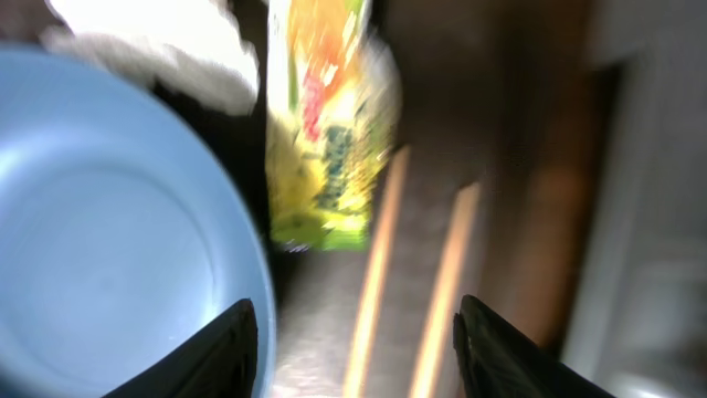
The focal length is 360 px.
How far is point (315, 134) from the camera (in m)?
0.159
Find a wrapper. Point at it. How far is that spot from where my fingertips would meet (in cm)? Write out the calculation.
Where the fingertips would meet: pixel (349, 328), depth ≈ 9.5 cm
Wrapper: pixel (326, 132), depth ≈ 15.8 cm
Forward = object depth - fingertip depth = 15.8 - 9.5 = 6.3 cm
Right of the fingertips ≈ -1.0 cm
Down from the fingertips ≈ -6.3 cm
Straight-line distance = sqrt(forward^2 + right^2 + down^2) = sqrt(6.3^2 + (-1.0)^2 + (-6.3)^2) = 9.0 cm
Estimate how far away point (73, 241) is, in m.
0.180
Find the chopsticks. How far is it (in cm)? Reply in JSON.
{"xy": [380, 275], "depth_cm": 17.2}
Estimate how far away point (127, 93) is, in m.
0.125
